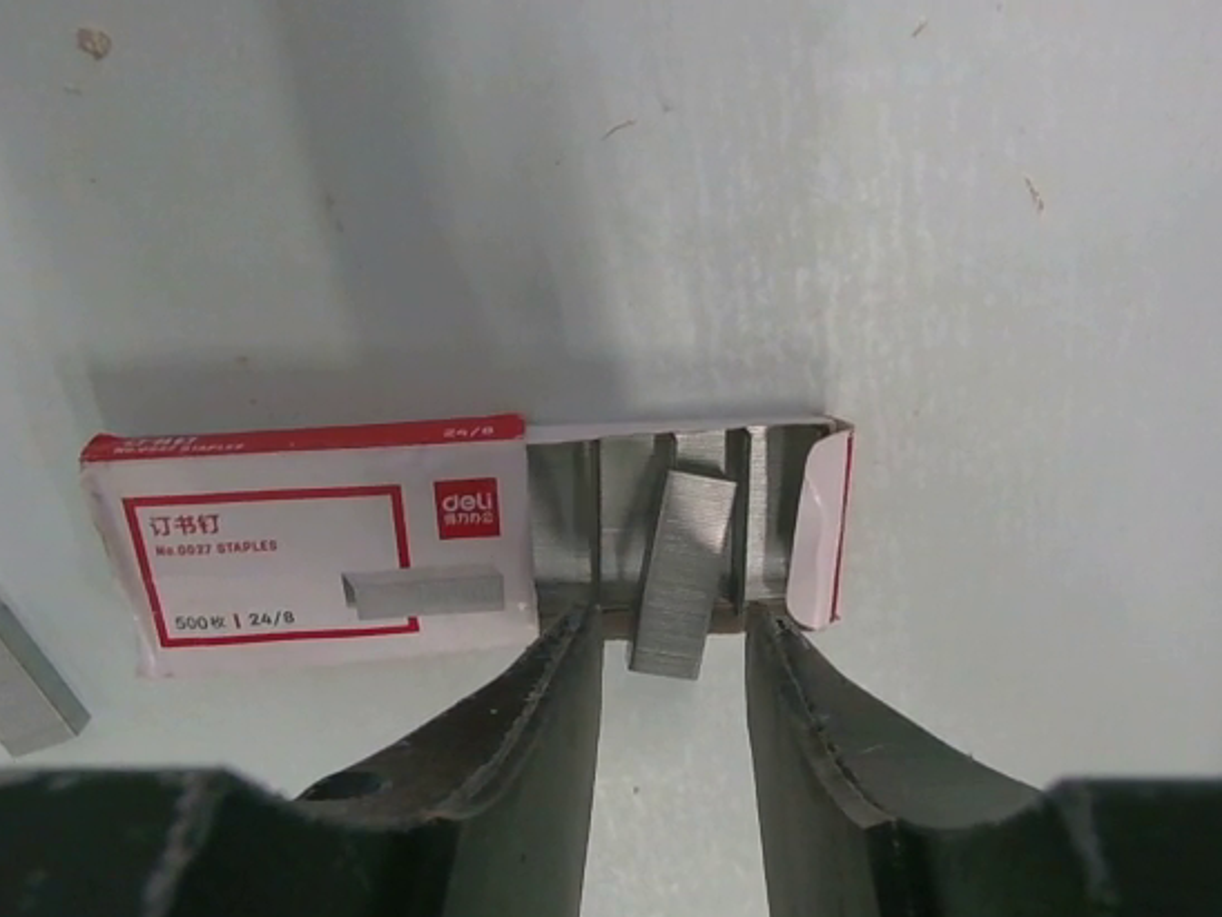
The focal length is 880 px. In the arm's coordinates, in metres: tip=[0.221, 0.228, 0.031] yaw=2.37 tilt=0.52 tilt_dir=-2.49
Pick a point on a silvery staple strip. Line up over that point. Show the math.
Silvery staple strip: pixel (683, 570)
Where the gripper would land: (670, 614)
Error right in the picture ≈ 0.002 m
Error up in the picture ≈ 0.008 m
Picture right, in the arm's axes = (cos(yaw), sin(yaw)) = (cos(2.37), sin(2.37)) = (-0.717, 0.697)
Picture up, in the arm's axes = (-sin(yaw), cos(yaw)) = (-0.697, -0.717)
Move = error right * picture right + error up * picture up = 0.002 * (-0.717, 0.697) + 0.008 * (-0.697, -0.717) = (-0.007, -0.004) m
Target = tip + move = (0.221, 0.228) + (-0.007, -0.004) = (0.214, 0.224) m
Distance to move = sqrt((-0.007)^2 + (-0.004)^2) = 0.008 m
Already lined up (within 0.02 m)? 0.008 < 0.02, so yes
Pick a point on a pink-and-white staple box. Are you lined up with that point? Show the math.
Pink-and-white staple box: pixel (313, 558)
Where the gripper would land: (670, 614)
Error right in the picture ≈ -0.058 m
Error up in the picture ≈ 0.015 m
Picture right, in the arm's axes = (cos(yaw), sin(yaw)) = (cos(2.37), sin(2.37)) = (-0.717, 0.697)
Picture up, in the arm's axes = (-sin(yaw), cos(yaw)) = (-0.697, -0.717)
Move = error right * picture right + error up * picture up = -0.058 * (-0.717, 0.697) + 0.015 * (-0.697, -0.717) = (0.031, -0.051) m
Target = tip + move = (0.221, 0.228) + (0.031, -0.051) = (0.252, 0.177) m
Distance to move = sqrt(0.031^2 + (-0.051)^2) = 0.060 m
Lined up (within 0.02 m)? 0.060 >= 0.02, so no
